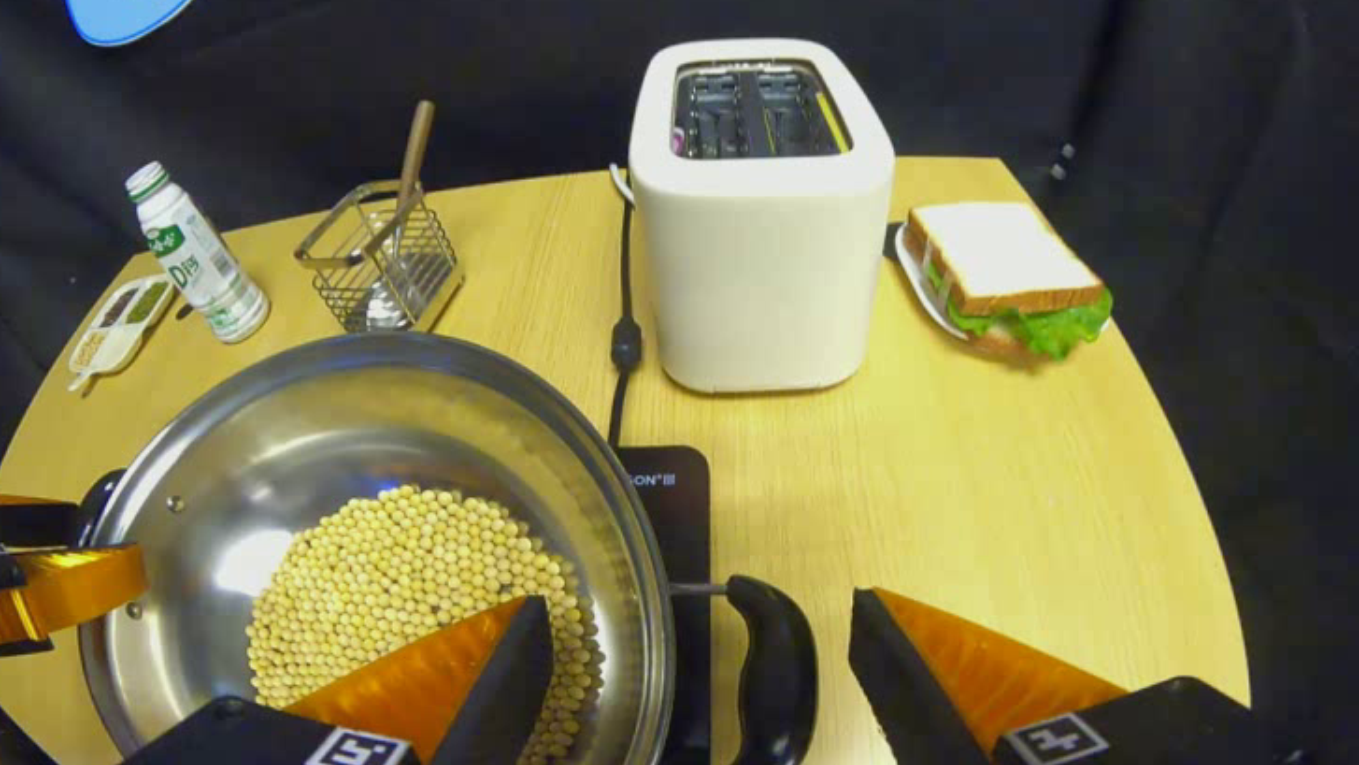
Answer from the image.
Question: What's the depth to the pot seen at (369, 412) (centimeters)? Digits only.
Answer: 23.8

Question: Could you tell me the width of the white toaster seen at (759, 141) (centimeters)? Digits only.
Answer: 11.2

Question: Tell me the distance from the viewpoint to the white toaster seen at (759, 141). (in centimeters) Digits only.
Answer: 27.4

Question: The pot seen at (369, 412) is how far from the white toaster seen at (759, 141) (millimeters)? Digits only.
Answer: 232

